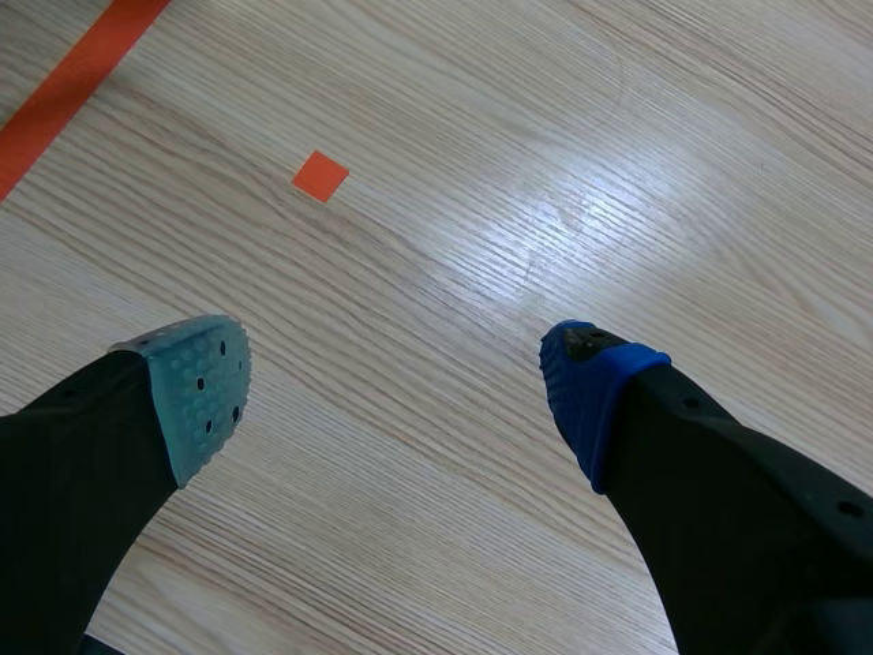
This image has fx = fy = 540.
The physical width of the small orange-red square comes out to 2 cm.
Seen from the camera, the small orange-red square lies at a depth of 25 cm.
